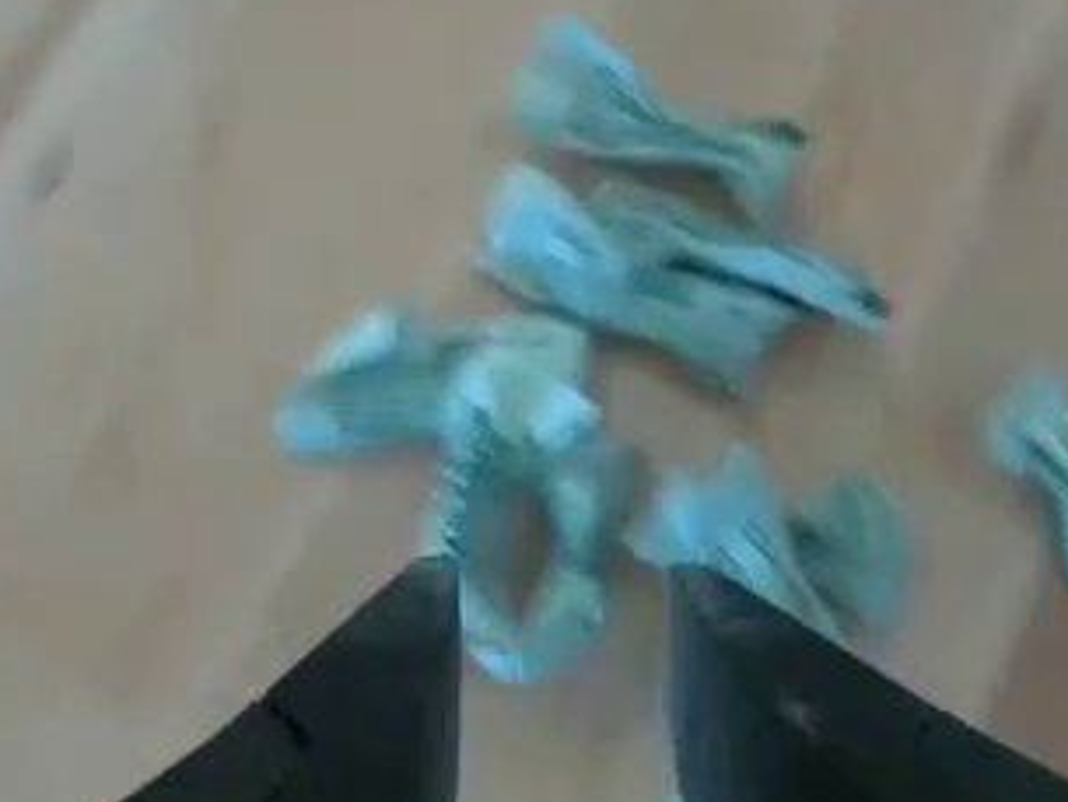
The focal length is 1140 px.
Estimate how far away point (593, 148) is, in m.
0.224
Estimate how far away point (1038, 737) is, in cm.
22.8
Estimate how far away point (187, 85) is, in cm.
22.1
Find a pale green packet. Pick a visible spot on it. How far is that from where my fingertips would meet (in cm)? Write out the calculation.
Where the fingertips would meet: pixel (579, 628), depth ≈ 11.0 cm
Pale green packet: pixel (593, 113), depth ≈ 22.5 cm
Forward = object depth - fingertip depth = 22.5 - 11.0 = 11.5 cm
Right of the fingertips ≈ 1.4 cm
Down from the fingertips ≈ -8.2 cm
Straight-line distance = √(forward² + right² + down²) = √(11.5² + 1.4² + (-8.2)²) = 14.2 cm
